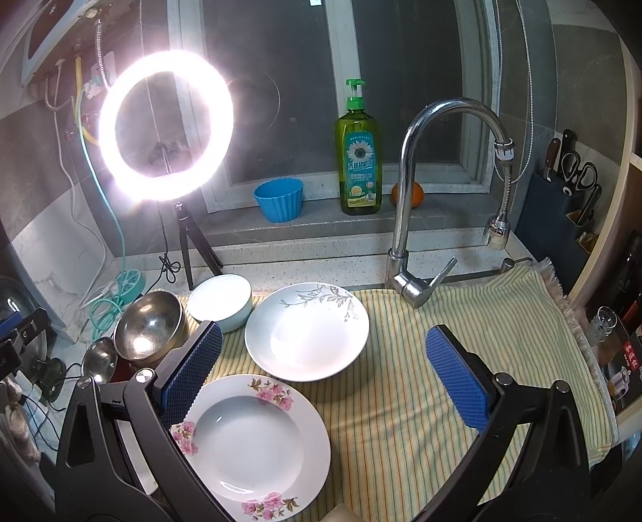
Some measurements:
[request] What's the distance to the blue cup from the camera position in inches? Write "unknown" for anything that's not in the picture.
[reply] approximately 19.3 inches
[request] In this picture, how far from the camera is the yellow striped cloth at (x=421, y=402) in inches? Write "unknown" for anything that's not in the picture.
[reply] approximately 10.3 inches
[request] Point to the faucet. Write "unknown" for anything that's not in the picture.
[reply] (x=405, y=225)
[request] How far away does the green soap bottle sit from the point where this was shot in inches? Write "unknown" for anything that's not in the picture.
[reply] approximately 17.7 inches
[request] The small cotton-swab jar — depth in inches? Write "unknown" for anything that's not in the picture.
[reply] unknown
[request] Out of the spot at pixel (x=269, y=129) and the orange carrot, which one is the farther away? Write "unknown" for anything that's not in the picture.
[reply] unknown
